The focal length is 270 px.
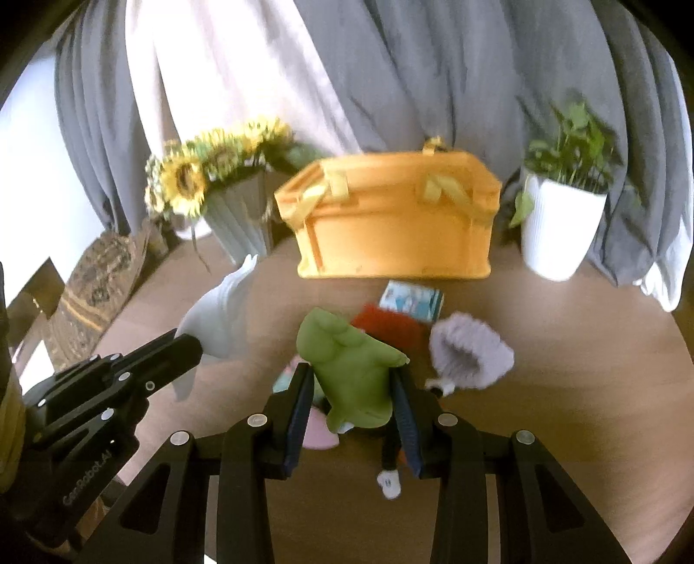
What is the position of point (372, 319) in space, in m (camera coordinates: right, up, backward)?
(0.020, -0.021, -0.258)

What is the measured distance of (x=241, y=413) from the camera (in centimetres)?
25.4

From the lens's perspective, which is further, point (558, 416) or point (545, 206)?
point (545, 206)

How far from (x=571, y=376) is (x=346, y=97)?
22.90 inches

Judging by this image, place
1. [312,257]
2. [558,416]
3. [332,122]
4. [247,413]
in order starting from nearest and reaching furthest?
[558,416], [247,413], [312,257], [332,122]

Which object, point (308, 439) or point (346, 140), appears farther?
point (346, 140)

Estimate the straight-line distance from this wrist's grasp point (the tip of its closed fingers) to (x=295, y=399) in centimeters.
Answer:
4.9

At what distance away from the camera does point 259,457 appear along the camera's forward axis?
6.0 cm

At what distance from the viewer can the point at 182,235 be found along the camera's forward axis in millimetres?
651

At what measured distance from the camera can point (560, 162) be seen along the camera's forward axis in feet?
0.73

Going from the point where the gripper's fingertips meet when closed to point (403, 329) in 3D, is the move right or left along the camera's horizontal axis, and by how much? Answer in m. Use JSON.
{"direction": "right", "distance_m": 0.047}

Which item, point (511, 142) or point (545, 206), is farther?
point (511, 142)

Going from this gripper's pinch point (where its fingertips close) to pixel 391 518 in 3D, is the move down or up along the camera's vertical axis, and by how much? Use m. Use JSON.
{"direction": "down", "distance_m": 0.141}

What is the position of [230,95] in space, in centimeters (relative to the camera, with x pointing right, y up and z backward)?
(-24.4, 40.8, -38.0)

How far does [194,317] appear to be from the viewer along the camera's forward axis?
0.14 m

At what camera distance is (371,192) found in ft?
0.97

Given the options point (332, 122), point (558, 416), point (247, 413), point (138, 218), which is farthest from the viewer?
point (138, 218)

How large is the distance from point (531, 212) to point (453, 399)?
0.886 feet

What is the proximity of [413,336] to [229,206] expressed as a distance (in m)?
0.35

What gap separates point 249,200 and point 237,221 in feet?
0.14

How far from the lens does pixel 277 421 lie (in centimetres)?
7.3

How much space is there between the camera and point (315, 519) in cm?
16.7

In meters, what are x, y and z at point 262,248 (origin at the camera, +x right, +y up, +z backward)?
(-0.168, 0.094, -0.478)

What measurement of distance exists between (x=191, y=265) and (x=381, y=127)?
498mm

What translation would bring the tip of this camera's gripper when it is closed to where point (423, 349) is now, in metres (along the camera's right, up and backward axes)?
(0.077, -0.018, -0.151)

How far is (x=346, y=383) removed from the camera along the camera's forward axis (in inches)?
4.45

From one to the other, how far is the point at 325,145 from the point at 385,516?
21.64 inches
